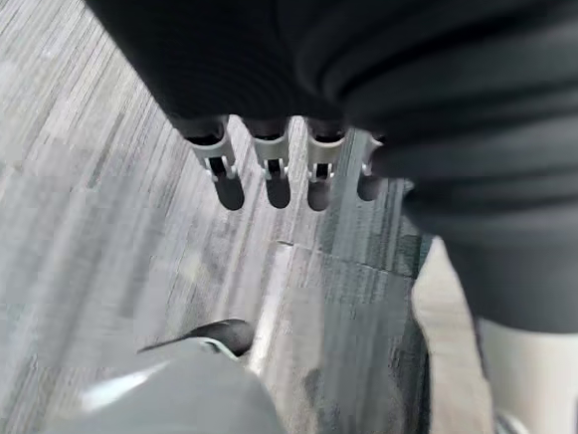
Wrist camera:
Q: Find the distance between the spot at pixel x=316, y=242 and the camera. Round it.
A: 0.55 m
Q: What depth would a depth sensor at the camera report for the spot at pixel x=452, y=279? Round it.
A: 0.30 m
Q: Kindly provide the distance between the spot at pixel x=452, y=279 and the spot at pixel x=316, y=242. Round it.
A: 0.27 m
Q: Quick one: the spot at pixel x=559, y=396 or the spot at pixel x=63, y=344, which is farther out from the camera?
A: The spot at pixel x=63, y=344
